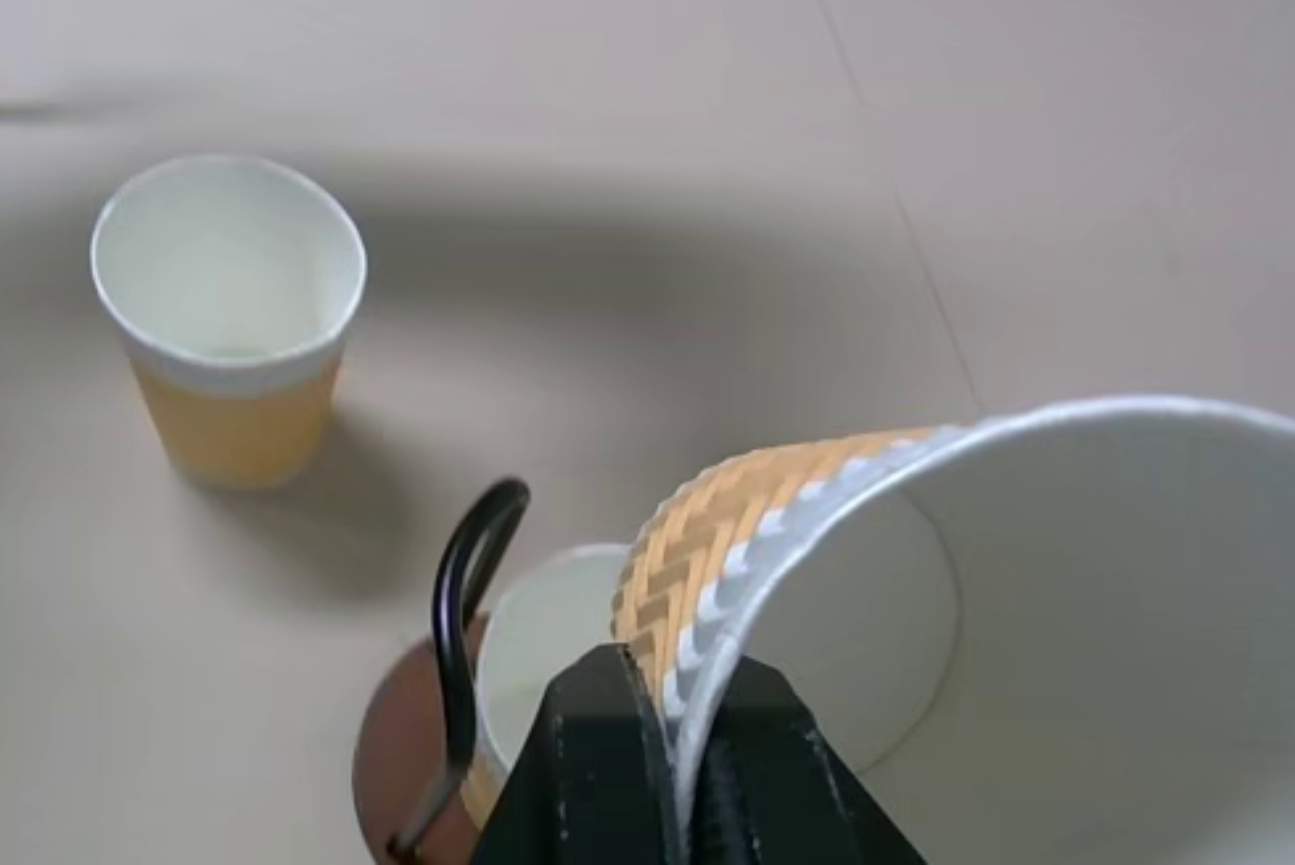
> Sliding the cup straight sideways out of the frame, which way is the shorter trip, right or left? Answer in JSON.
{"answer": "left"}
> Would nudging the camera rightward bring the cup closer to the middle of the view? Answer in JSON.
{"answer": "no"}
